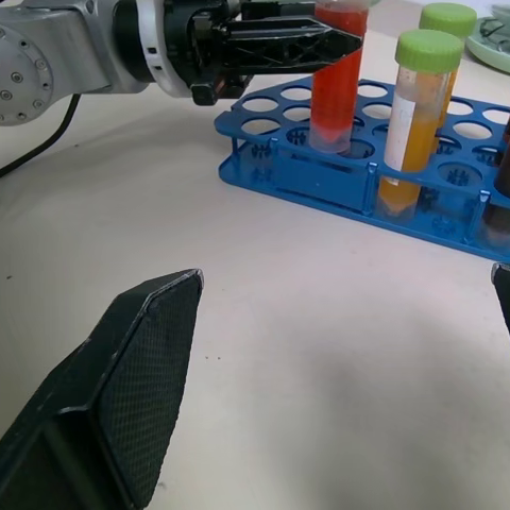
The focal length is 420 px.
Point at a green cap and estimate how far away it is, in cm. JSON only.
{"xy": [423, 50], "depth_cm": 21.2}
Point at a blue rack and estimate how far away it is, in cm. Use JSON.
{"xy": [286, 177], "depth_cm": 28.9}
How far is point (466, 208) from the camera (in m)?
0.288
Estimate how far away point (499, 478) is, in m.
0.167
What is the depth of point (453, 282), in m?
0.249
